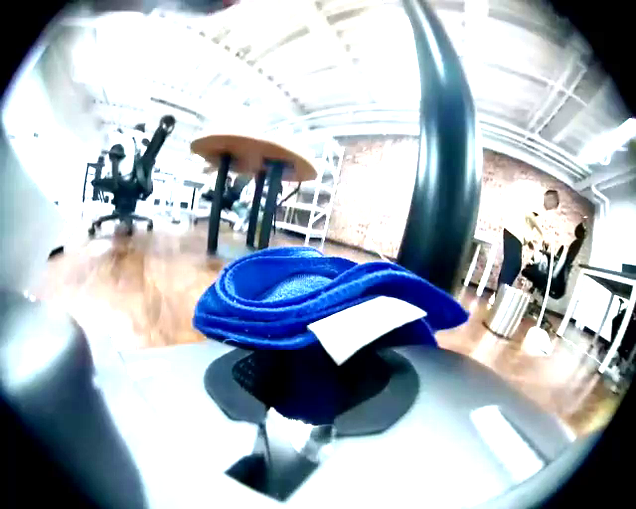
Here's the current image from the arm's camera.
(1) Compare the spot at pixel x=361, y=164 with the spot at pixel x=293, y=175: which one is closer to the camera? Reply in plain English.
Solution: Looking at the spot at pixel x=361, y=164 and the spot at pixel x=293, y=175, what sits nearer the lens is the spot at pixel x=293, y=175.
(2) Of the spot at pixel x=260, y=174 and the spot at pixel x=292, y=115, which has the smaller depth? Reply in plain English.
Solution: Weighing the spot at pixel x=260, y=174 against the spot at pixel x=292, y=115 for camera distance, the nearer is the spot at pixel x=260, y=174.
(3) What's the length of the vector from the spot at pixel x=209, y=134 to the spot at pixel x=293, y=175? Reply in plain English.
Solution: The direct distance between the spot at pixel x=209, y=134 and the spot at pixel x=293, y=175 works out to 2.1 ft.
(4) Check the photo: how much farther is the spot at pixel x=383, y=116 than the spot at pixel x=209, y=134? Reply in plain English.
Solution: The distance from the camera to the spot at pixel x=383, y=116 exceeds that to the spot at pixel x=209, y=134 by 4.2 ft.
